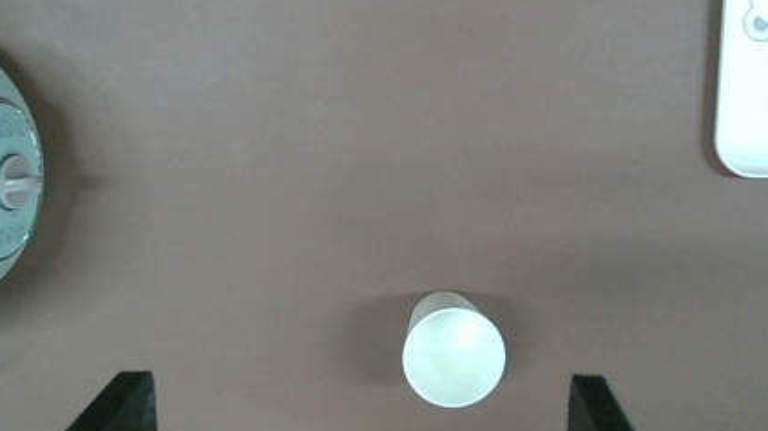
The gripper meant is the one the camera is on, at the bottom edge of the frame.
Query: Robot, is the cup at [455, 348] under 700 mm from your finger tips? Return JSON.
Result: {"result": true}
